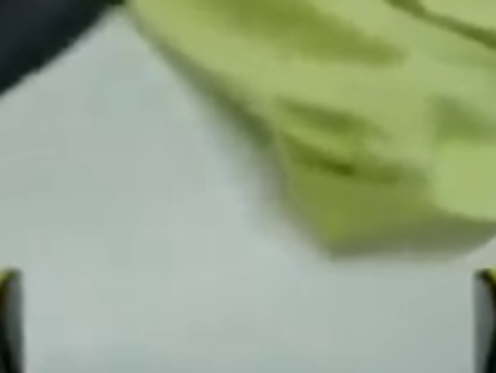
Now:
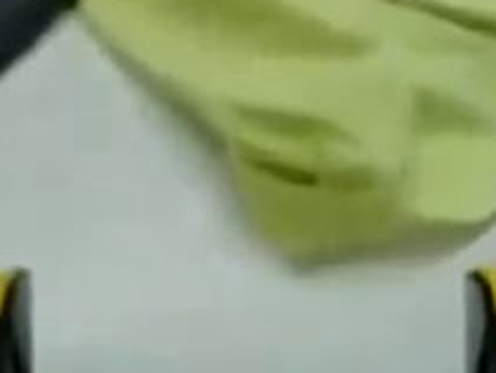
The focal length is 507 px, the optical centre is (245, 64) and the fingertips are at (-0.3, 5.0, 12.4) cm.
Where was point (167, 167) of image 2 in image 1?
[212, 158]
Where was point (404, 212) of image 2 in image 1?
[431, 206]
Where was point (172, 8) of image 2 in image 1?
[216, 8]
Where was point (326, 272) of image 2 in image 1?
[357, 258]
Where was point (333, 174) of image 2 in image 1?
[369, 168]
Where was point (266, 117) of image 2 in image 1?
[309, 113]
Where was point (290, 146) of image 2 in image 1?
[331, 141]
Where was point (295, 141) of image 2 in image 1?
[335, 137]
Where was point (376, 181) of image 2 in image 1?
[406, 177]
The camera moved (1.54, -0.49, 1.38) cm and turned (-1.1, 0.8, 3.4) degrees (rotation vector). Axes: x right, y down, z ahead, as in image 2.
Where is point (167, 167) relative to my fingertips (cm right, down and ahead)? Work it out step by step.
In image 1: (212, 158)
Lens distortion: small
With the camera's turn undone = (212, 158) rotated by (1.1, -0.8, -3.4) degrees = (210, 150)
Shift in x = 210 − 167 = 43 px
Pixels from centre = 210 − 245 = -35 px
Depth = (focal length × move right − pixels from centre × move ahead) / shift = (507 × 1.54 − (-35) × 1.38) / 43 = (780.78 − (-48.3)) / 43 = 829.08 / 43 = 19.3 cm
Right of the camera = (x − centre x) × depth / focal length = (167 − 245) × 19.3 / 507 = -3.0 cm
Down from the camera = (y − centre y) × depth / focal length = (167 − 64) × 19.3 / 507 = 3.9 cm
From the fingertips = (right, down, depth) − fingertips = (-3.0, 3.9, 19.3) − (-0.3, 5.0, 12.4) = (-2.7, -1.1, 6.9) cm
Between the fingers? no
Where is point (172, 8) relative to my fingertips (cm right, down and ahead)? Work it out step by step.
In image 1: (216, 8)
Lens distortion: small
With the camera's turn undone = (216, 8) rotated by (1.1, -0.8, -3.4) degrees = (205, 0)
Shift in x = 205 − 172 = 33 px
Pixels from centre = 205 − 245 = -40 px
Depth = (focal length × move right − pixels from centre × move ahead) / shift = (507 × 1.54 − (-40) × 1.38) / 33 = (780.78 − (-55.2)) / 33 = 835.98 / 33 = 25.3 cm
Right of the camera = (x − centre x) × depth / focal length = (172 − 245) × 25.3 / 507 = -3.6 cm
Down from the camera = (y − centre y) × depth / focal length = (8 − 64) × 25.3 / 507 = -2.8 cm
From the fingertips = (right, down, depth) − fingertips = (-3.6, -2.8, 25.3) − (-0.3, 5.0, 12.4) = (-3.3, -7.8, 12.9) cm
Between the fingers? no
